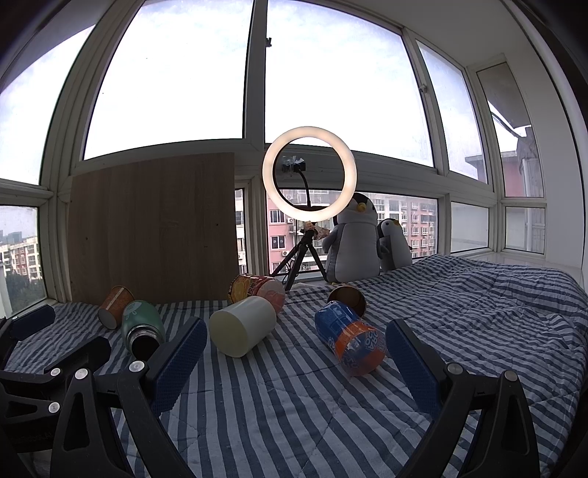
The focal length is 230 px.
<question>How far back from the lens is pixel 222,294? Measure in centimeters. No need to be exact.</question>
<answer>Roughly 57 centimeters from the viewpoint.</answer>
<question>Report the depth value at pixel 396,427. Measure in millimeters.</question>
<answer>It's about 153 millimeters away.</answer>
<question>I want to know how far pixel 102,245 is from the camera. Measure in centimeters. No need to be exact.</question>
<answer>I'd say 47 centimeters.</answer>
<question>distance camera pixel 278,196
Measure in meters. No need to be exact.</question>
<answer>Approximately 0.62 meters.</answer>
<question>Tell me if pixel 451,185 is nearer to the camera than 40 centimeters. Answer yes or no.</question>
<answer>No</answer>
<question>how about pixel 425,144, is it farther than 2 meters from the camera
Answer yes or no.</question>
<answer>No</answer>
